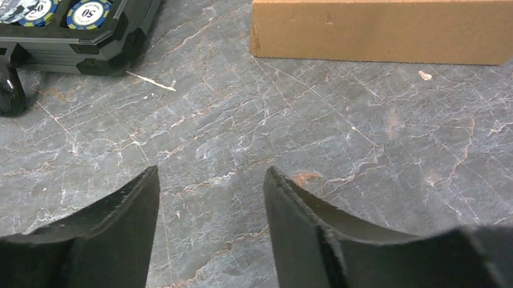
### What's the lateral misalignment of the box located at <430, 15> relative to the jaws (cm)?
right: 14 centimeters

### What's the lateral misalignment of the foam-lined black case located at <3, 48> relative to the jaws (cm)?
left: 18 centimeters

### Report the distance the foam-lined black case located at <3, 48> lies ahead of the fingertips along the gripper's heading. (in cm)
14 centimeters

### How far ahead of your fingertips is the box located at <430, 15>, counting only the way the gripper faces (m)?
0.11 meters

